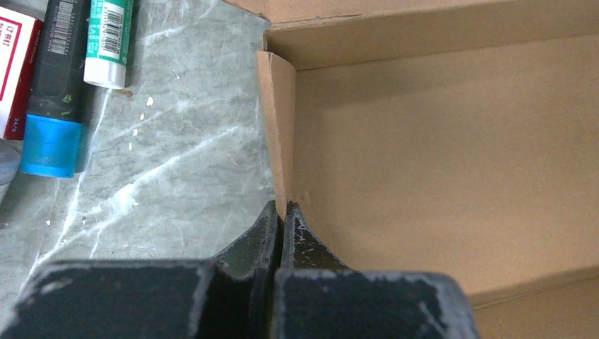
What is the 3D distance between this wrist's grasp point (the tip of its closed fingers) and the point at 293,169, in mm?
44

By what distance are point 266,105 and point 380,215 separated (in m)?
0.117

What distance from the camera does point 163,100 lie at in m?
0.185

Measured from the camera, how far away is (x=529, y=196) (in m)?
0.211

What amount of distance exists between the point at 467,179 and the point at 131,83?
0.735 feet

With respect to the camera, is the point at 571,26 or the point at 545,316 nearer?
the point at 571,26

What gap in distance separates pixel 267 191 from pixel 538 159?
7.43 inches

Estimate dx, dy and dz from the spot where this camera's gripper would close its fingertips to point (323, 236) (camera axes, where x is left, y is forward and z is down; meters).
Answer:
(-0.022, 0.047, 0.025)

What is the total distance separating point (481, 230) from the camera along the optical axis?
0.209 m

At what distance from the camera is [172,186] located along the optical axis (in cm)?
19.0

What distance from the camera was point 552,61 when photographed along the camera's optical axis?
8.07 inches

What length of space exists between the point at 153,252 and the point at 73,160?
0.071 metres

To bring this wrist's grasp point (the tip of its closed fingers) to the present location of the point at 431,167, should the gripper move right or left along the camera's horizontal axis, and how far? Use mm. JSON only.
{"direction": "right", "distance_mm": 94}

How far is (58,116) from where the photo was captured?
0.165 m

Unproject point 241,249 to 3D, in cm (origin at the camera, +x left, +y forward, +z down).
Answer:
(1.6, 8.6, 2.2)

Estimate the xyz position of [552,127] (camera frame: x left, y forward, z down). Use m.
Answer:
(-0.176, 0.209, -0.030)

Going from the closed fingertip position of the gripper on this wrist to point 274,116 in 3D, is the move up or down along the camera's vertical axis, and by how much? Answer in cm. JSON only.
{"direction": "up", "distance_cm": 3.9}

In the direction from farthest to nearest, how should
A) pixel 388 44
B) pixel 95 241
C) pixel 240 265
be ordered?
pixel 95 241
pixel 388 44
pixel 240 265

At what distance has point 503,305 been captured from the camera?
215 mm

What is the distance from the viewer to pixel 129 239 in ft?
0.620

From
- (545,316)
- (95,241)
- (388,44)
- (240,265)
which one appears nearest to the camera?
(240,265)

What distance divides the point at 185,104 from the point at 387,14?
0.125 metres

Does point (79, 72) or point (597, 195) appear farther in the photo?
point (597, 195)

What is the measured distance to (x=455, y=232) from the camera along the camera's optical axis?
0.678 ft

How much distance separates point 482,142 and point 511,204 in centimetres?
5.0

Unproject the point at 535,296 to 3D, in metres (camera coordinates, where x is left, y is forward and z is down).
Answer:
(-0.171, 0.218, 0.091)

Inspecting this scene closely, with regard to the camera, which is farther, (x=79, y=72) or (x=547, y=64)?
(x=547, y=64)
